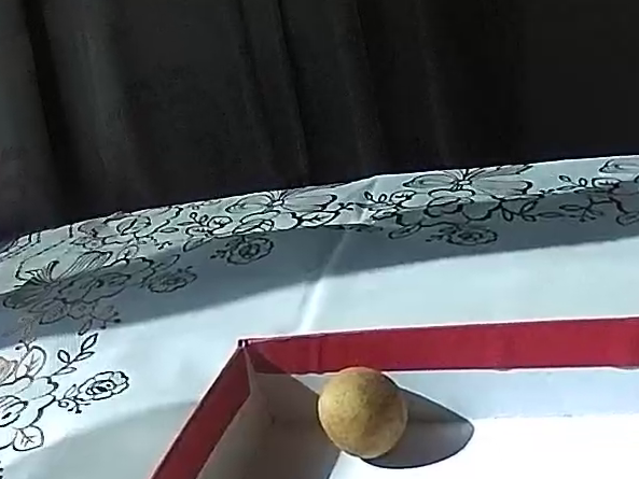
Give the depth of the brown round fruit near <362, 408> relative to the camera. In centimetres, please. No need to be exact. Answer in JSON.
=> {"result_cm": 25}
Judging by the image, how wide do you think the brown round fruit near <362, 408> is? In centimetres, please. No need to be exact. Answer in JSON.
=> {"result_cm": 3}
